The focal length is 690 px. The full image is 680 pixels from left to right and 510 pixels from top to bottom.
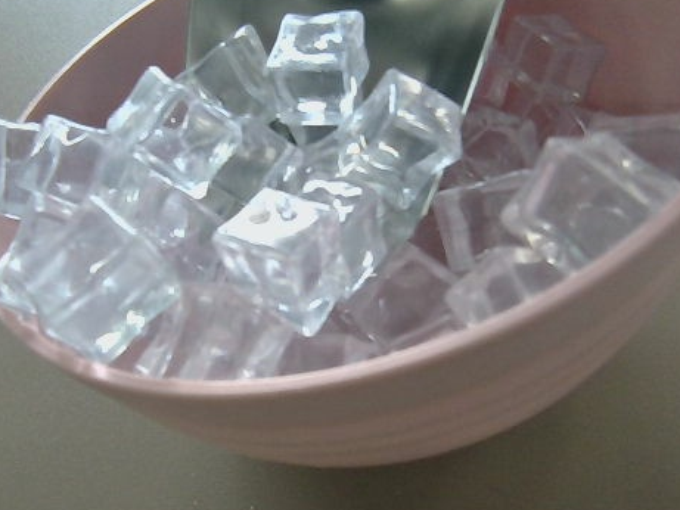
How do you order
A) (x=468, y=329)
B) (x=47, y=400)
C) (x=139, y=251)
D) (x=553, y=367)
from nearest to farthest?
1. (x=468, y=329)
2. (x=553, y=367)
3. (x=139, y=251)
4. (x=47, y=400)

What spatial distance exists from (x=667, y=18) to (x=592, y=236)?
0.087m

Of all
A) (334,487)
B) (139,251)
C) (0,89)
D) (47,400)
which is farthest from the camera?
(0,89)

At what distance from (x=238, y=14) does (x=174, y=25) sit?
1.09 inches

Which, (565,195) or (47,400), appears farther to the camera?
(47,400)

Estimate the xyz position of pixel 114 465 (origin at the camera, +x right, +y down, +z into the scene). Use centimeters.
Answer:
(-8.2, 7.6, 24.1)

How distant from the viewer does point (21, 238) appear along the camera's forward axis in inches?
6.31

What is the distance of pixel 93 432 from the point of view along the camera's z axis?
24.9 cm

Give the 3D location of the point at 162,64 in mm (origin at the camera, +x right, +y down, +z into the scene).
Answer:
(-60, -64, 231)

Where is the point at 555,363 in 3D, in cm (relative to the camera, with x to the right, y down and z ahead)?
(4.2, 2.1, 13.5)

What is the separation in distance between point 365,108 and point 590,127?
3.03 inches

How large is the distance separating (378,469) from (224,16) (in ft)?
0.504

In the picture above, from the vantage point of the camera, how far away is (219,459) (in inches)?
9.31

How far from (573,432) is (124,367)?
147mm

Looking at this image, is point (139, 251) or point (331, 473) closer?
point (139, 251)

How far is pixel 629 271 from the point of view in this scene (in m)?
0.121

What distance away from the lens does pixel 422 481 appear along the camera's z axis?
221 mm

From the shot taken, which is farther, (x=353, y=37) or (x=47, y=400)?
(x=47, y=400)

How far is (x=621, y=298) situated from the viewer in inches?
5.00

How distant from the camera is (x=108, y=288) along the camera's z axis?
0.153m

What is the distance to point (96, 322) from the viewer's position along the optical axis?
149 mm

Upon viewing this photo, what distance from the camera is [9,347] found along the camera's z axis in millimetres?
276

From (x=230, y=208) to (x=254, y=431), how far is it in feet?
0.207
